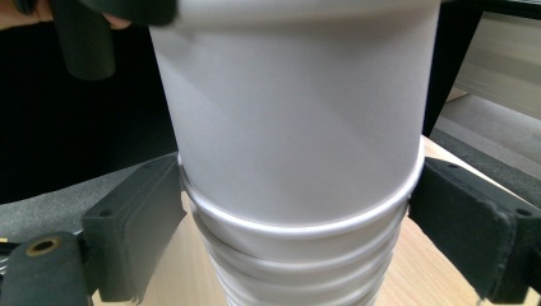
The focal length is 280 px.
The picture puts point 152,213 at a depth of 7.4 centimetres.
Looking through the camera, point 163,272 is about 36.1 centimetres away.
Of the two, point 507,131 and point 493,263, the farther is point 507,131.
